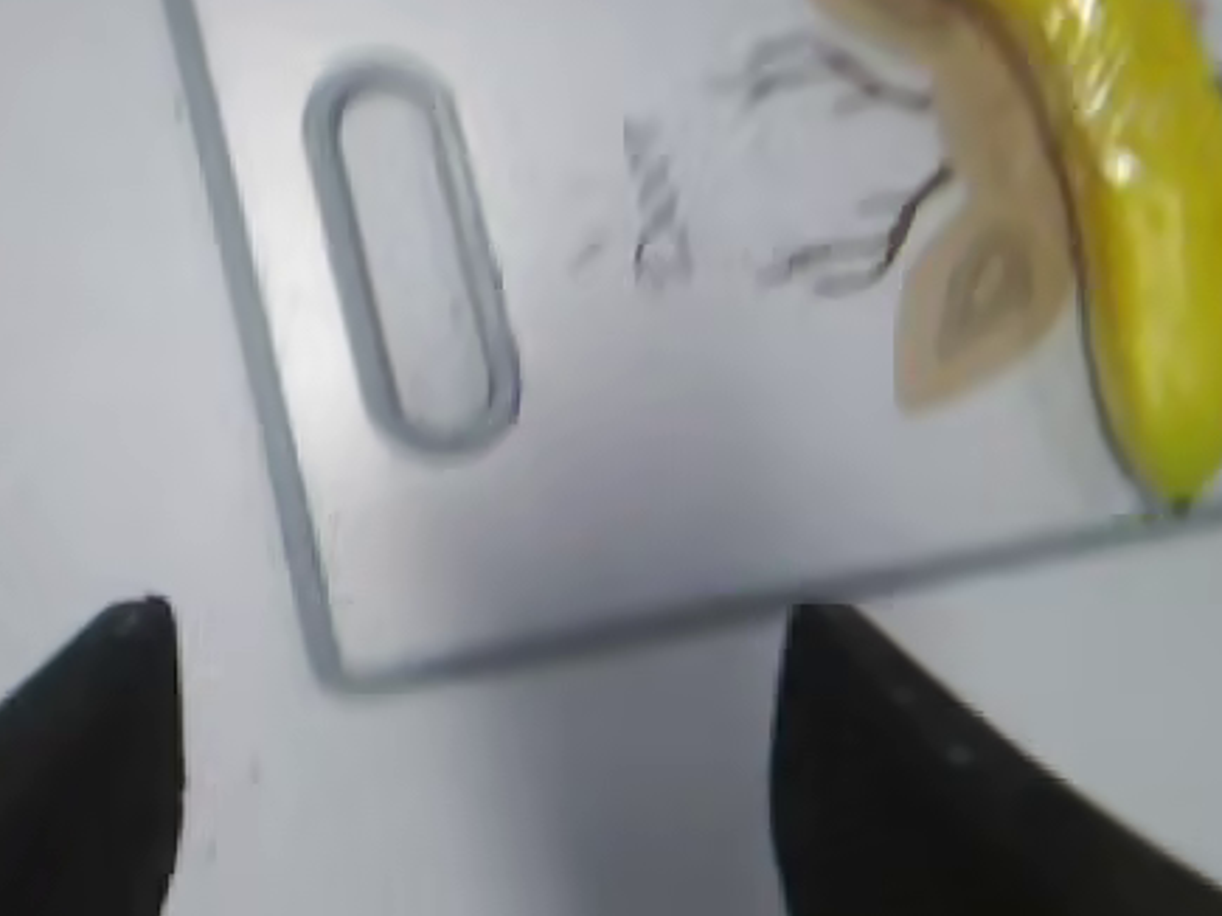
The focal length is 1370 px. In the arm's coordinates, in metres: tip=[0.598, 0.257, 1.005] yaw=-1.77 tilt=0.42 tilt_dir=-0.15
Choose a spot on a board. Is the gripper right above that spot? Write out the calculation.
Board: pixel (389, 605)
Spot straight below the gripper: (480, 524)
Offset right in the image ≈ -0.023 m
Offset up in the image ≈ -0.021 m
Image right, in the arm's axes = (cos(yaw), sin(yaw)) = (cos(-1.77), sin(-1.77)) = (-0.198, -0.980)
Image up, in the arm's axes = (-sin(yaw), cos(yaw)) = (0.980, -0.198)
Move = offset right · image right + offset up · image up = -0.023 · (-0.198, -0.980) + (-0.021) · (0.980, -0.198) = (-0.016, 0.027) m
Goal = tip + move = (0.598, 0.257) + (-0.016, 0.027) = (0.582, 0.284) m
Distance to move = √((-0.016)² + 0.027²) = 0.031 m
Lined up (within 0.02 m)? 0.031 ≥ 0.02, so no
